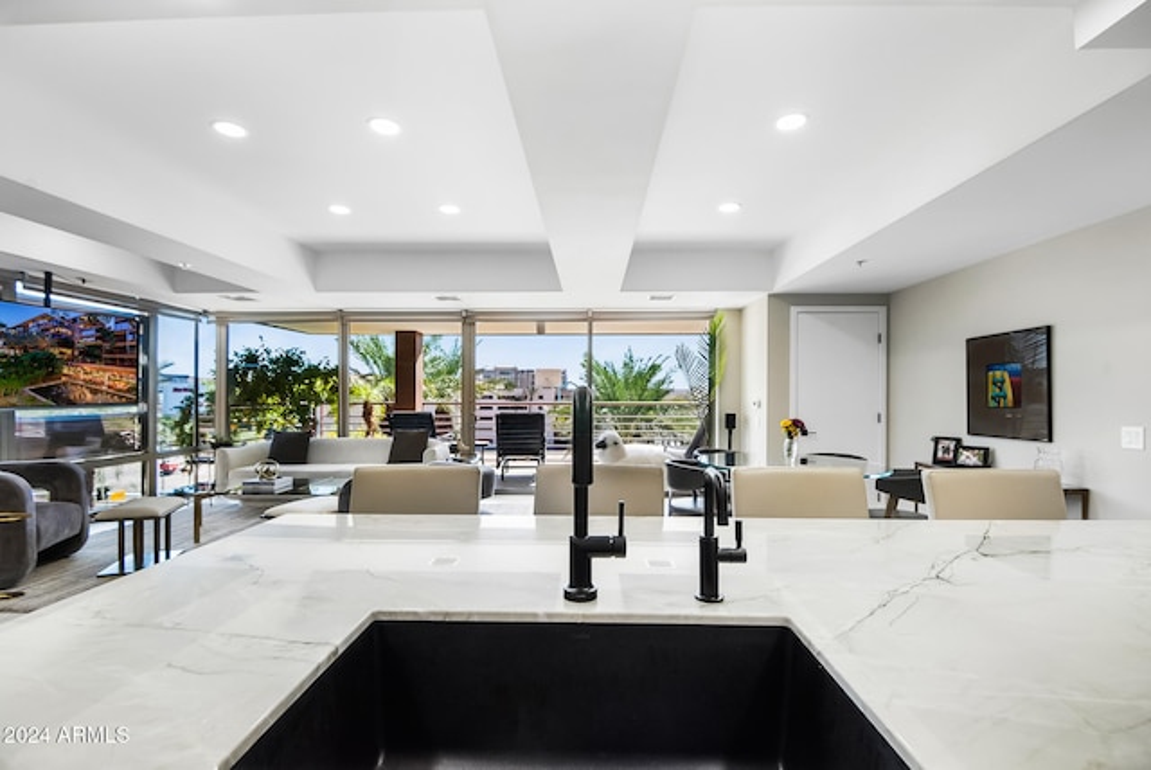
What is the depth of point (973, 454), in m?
4.266
